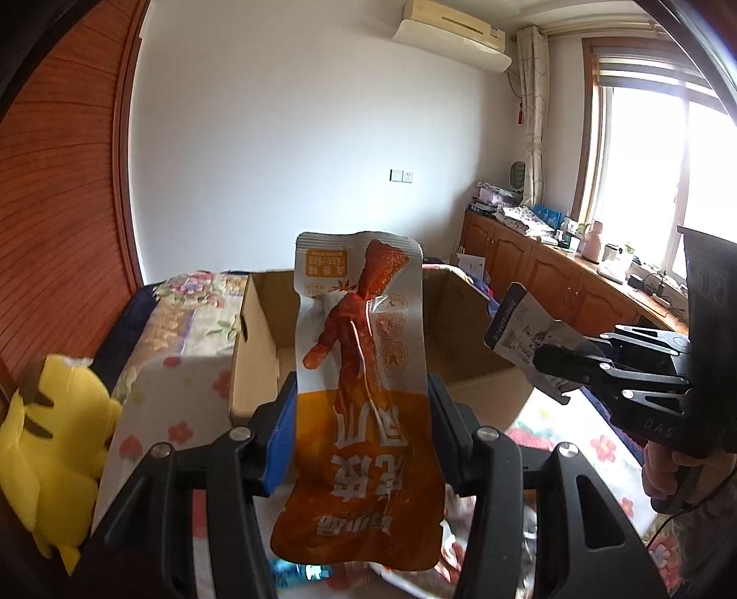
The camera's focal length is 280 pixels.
viewer distance to pixel (409, 139) (cm) = 171
Distance (pixel (262, 319), pixel (589, 226)) (cm) = 179
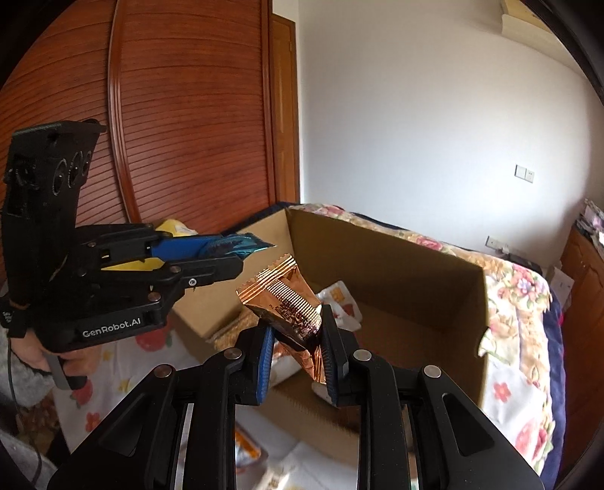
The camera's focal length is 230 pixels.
viewer distance to pixel (209, 147) (cm) = 80
Distance (pixel (264, 362), pixel (179, 354)) (cm) = 25
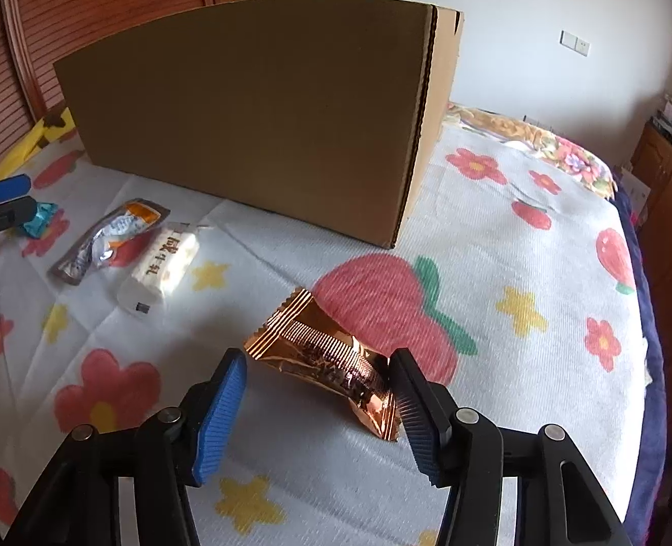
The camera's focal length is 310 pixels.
viewer distance to pixel (333, 533) (cm) = 8
Distance (pixel (394, 197), pixel (333, 533)) (cm) = 14
